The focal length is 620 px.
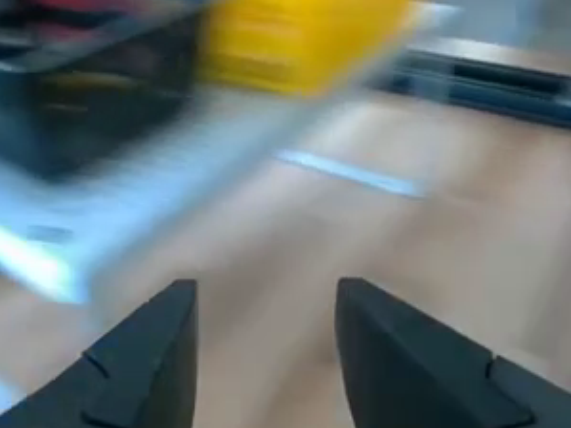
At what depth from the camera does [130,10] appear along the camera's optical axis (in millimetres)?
276

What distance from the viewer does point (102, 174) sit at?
0.227 metres

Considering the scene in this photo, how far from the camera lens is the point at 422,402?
7.7 cm

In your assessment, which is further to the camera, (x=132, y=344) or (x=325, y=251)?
(x=325, y=251)

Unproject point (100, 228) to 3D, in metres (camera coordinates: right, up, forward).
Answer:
(-0.062, -0.005, 0.200)

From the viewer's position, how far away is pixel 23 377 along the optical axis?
1.042ft

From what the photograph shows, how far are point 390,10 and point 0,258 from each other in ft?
0.725

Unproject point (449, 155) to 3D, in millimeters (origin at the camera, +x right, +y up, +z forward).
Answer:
(131, 48, 519)

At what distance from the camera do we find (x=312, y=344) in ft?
1.126

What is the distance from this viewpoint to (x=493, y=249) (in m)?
0.417

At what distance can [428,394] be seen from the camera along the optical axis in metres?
0.075

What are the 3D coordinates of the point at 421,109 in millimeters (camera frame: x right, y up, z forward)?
(124, 97, 590)

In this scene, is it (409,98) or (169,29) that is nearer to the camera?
(169,29)

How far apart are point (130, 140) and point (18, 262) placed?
0.222 feet

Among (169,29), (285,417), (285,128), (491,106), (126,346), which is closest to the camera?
(126,346)

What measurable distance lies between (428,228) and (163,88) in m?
0.255

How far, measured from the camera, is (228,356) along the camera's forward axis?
335mm

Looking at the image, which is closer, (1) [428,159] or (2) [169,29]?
(2) [169,29]

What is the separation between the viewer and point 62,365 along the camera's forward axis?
32.6 centimetres

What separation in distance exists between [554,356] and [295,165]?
0.242 metres

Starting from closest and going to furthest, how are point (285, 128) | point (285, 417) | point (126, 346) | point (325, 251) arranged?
point (126, 346)
point (285, 128)
point (285, 417)
point (325, 251)

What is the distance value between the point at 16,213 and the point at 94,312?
0.049 metres

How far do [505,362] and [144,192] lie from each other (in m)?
0.162
